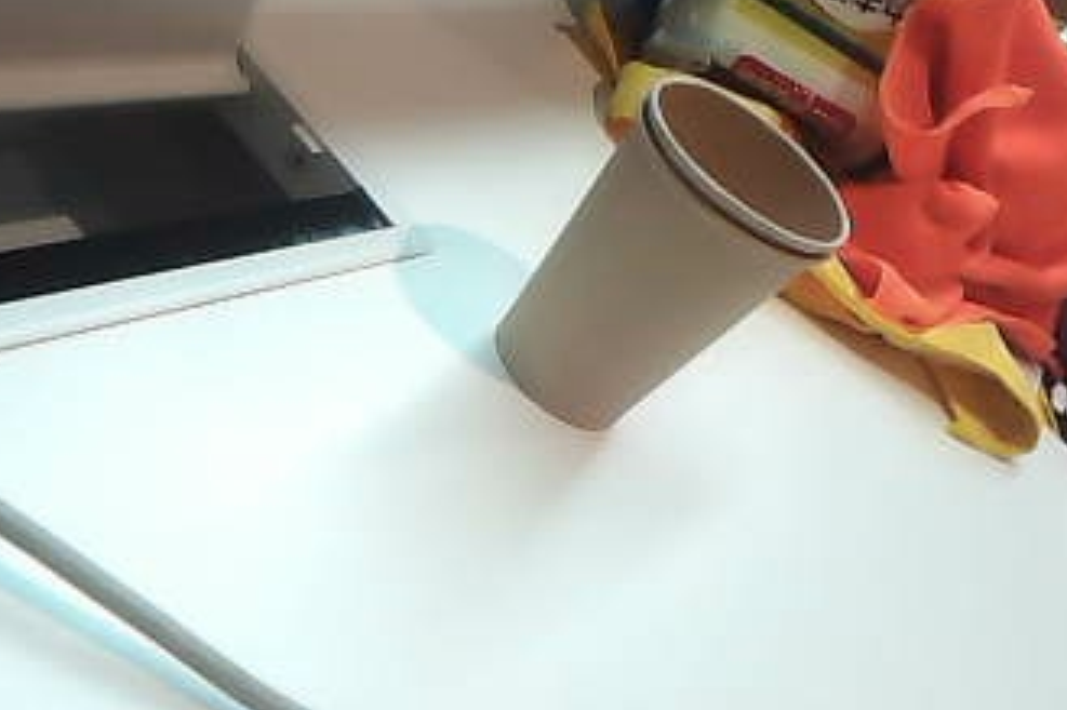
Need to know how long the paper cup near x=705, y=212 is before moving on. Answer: Roughly 11.6 centimetres.
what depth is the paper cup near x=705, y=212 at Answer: Roughly 42.5 centimetres.
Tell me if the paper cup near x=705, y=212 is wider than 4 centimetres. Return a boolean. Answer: True
